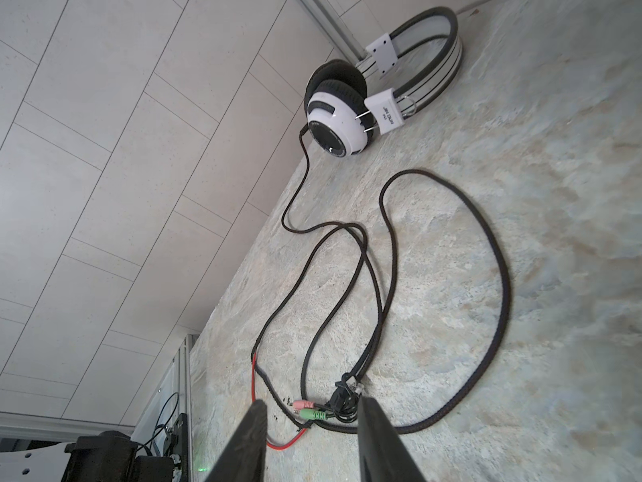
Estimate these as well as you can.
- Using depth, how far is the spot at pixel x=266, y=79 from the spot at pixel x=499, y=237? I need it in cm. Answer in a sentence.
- The distance from the spot at pixel x=266, y=79 to the spot at pixel x=499, y=237 is 54.8 cm.
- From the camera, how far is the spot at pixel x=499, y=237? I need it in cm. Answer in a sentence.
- In camera coordinates, the spot at pixel x=499, y=237 has a depth of 21.3 cm.
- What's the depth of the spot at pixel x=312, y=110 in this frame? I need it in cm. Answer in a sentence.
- From the viewpoint of this photo, the spot at pixel x=312, y=110 is 39.3 cm away.
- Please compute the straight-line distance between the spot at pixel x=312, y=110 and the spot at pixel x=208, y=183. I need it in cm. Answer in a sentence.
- A straight line from the spot at pixel x=312, y=110 to the spot at pixel x=208, y=183 would be 31.1 cm long.
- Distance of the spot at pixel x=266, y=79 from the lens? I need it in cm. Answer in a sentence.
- The range from the camera to the spot at pixel x=266, y=79 is 58.5 cm.
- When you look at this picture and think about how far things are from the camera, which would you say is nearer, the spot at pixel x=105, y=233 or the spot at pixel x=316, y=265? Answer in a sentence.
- For the spot at pixel x=105, y=233 versus the spot at pixel x=316, y=265, closer to the camera is the spot at pixel x=316, y=265.
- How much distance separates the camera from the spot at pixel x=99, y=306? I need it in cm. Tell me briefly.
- The depth of the spot at pixel x=99, y=306 is 56.5 cm.
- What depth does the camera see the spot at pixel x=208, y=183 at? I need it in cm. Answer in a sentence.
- From the viewpoint of this photo, the spot at pixel x=208, y=183 is 59.0 cm away.
